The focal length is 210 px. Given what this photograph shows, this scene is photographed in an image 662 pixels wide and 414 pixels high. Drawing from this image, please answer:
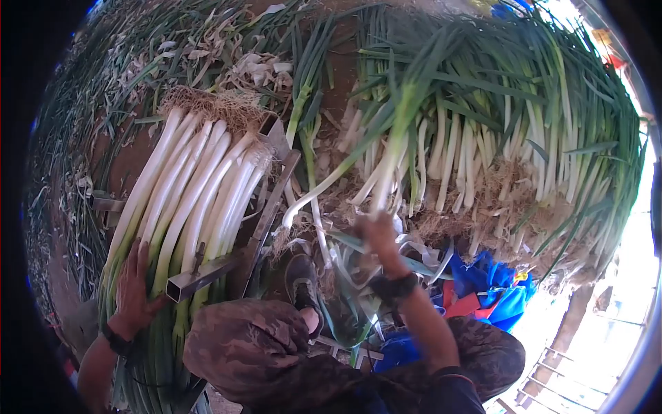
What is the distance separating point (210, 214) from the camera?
35.4cm

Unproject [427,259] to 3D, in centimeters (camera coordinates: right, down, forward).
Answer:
(28.8, 17.1, 69.3)

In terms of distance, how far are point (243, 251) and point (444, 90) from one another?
2.487 ft

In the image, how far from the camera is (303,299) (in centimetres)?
57.3

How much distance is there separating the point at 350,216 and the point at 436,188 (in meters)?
0.287

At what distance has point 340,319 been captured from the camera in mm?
648

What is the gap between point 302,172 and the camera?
64.6 centimetres

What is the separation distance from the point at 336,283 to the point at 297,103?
0.594 metres

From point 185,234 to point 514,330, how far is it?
5.434 feet

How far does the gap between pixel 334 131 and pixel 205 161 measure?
0.455m

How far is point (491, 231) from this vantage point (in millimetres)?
610

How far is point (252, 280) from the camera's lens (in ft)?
1.997

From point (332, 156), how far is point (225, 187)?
382 millimetres

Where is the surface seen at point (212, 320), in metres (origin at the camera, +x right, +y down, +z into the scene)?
(-0.166, 0.138, 0.199)

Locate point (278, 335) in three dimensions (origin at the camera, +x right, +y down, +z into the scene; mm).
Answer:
(-97, 180, 257)

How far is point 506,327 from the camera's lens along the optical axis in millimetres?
662

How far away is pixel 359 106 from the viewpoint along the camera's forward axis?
25.97 inches

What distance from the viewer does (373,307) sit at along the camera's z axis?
655 mm
